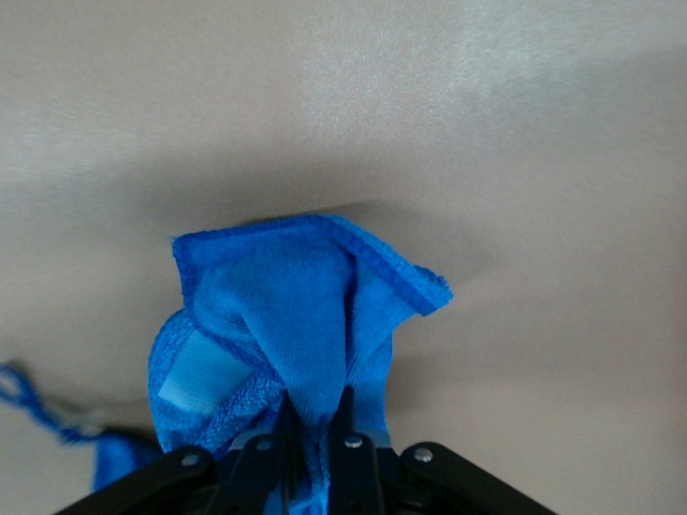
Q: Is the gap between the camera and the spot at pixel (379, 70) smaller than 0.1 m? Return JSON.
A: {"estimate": false}
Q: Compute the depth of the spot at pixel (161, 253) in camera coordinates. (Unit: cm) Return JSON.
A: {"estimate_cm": 16.5}
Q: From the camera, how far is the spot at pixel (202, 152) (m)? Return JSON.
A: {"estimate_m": 0.153}
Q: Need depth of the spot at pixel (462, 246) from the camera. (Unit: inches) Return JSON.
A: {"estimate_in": 6.5}
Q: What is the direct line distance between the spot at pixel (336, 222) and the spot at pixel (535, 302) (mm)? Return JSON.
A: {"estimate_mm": 89}
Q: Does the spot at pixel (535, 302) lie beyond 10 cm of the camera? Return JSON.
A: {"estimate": true}
